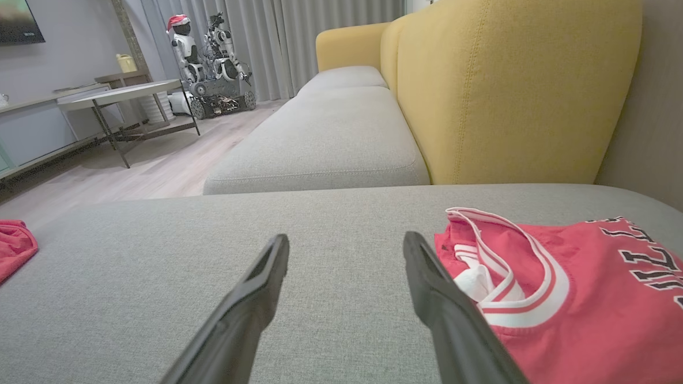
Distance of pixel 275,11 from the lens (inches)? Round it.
From the lens, pixel 275,11 is about 136in away.

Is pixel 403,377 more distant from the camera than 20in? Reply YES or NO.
NO.

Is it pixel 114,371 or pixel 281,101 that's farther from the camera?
Of pixel 114,371 and pixel 281,101, the one farther from the camera is pixel 281,101.

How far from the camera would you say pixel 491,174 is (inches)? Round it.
From the look of it, pixel 491,174 is 23in from the camera.

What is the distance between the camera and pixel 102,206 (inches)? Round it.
The distance between the lens and pixel 102,206 is 22in.

